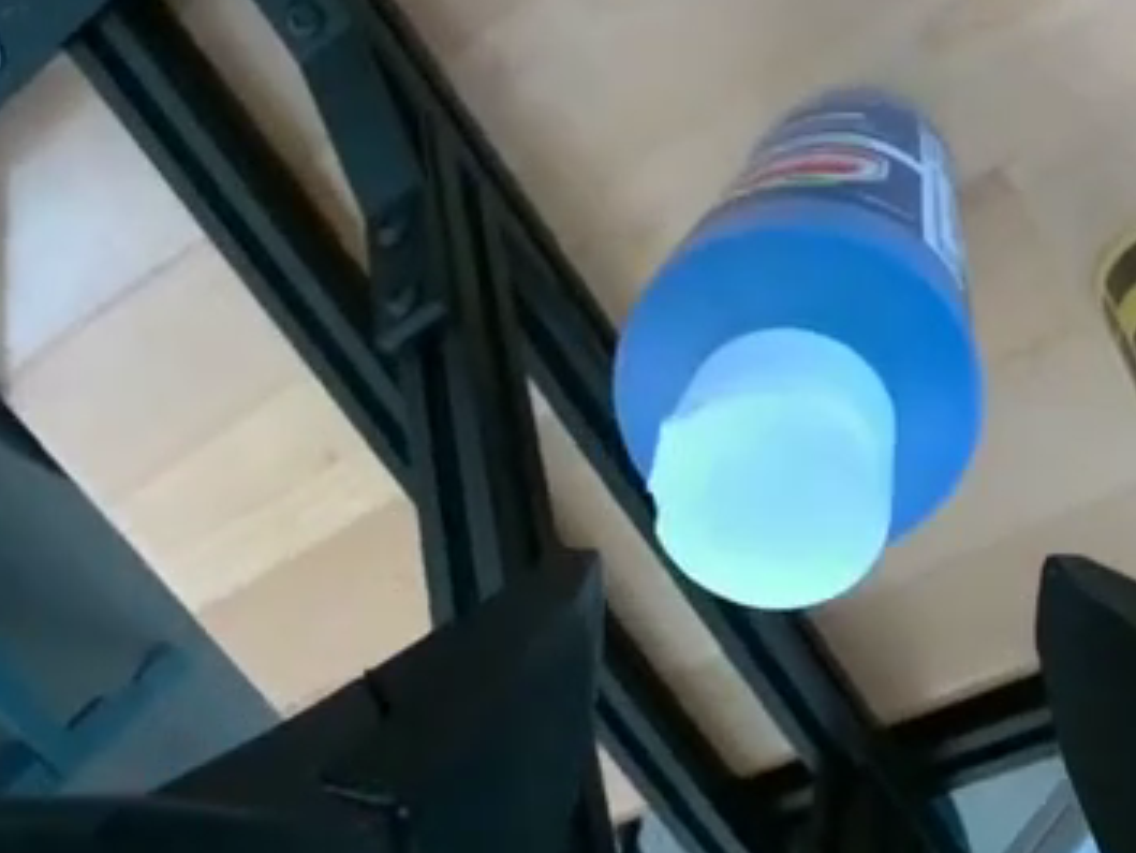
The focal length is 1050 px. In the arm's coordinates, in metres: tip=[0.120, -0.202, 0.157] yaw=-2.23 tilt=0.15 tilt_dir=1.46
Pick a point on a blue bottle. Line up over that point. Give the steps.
Blue bottle: at (799, 371)
Going straight down, the gripper lands at: (820, 551)
Error right in the image ≈ -0.004 m
Error up in the image ≈ 0.016 m
Image right, in the arm's axes = (cos(yaw), sin(yaw)) = (cos(-2.23), sin(-2.23)) = (-0.612, -0.790)
Image up, in the arm's axes = (-sin(yaw), cos(yaw)) = (0.790, -0.612)
Move = error right · image right + error up · image up = -0.004 · (-0.612, -0.790) + 0.016 · (0.790, -0.612) = (0.015, -0.007) m
Target = tip + move = (0.120, -0.202) + (0.015, -0.007) = (0.135, -0.209) m
Length of the move = √(0.015² + (-0.007)²) = 0.017 m
Already lined up (within 0.02 m)? 0.017 < 0.02, so yes
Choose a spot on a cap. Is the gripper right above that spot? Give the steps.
Cap: at (780, 432)
Going straight down, the gripper lands at: (820, 551)
Error right in the image ≈ -0.005 m
Error up in the image ≈ 0.013 m
Image right, in the arm's axes = (cos(yaw), sin(yaw)) = (cos(-2.23), sin(-2.23)) = (-0.612, -0.790)
Image up, in the arm's axes = (-sin(yaw), cos(yaw)) = (0.790, -0.612)
Move = error right · image right + error up · image up = -0.005 · (-0.612, -0.790) + 0.013 · (0.790, -0.612) = (0.013, -0.004) m
Target = tip + move = (0.120, -0.202) + (0.013, -0.004) = (0.133, -0.206) m
Length of the move = √(0.013² + (-0.004)²) = 0.014 m
Lined up (within 0.02 m)? 0.014 < 0.02, so yes
